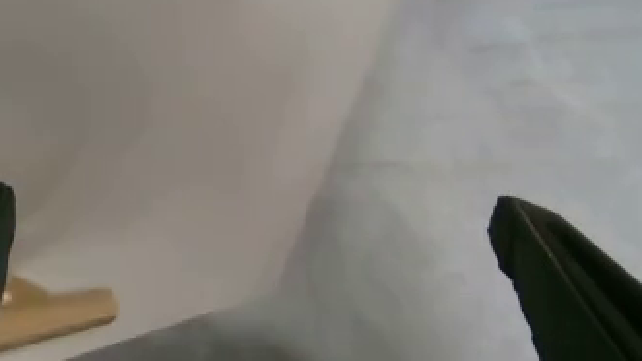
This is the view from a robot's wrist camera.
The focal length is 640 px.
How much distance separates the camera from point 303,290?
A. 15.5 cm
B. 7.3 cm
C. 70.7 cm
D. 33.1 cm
C. 70.7 cm
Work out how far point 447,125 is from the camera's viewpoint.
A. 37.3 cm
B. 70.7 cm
B. 70.7 cm
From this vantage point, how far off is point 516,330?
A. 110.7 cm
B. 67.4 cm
B. 67.4 cm
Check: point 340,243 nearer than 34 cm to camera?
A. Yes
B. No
B. No
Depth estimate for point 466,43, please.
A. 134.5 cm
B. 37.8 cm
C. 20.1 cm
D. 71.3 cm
D. 71.3 cm
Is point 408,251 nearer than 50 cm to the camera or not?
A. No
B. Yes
A. No
